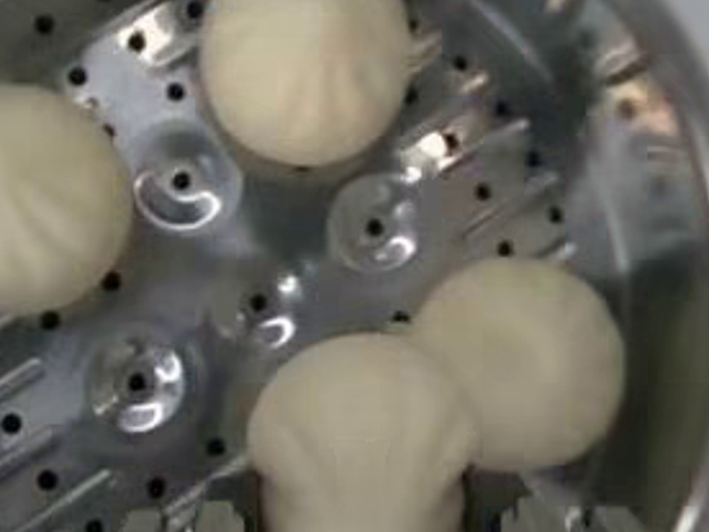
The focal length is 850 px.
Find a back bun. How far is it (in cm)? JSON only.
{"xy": [530, 358], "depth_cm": 27.0}
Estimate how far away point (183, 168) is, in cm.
30.4
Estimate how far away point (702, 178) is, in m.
0.260
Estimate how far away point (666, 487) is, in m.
0.255
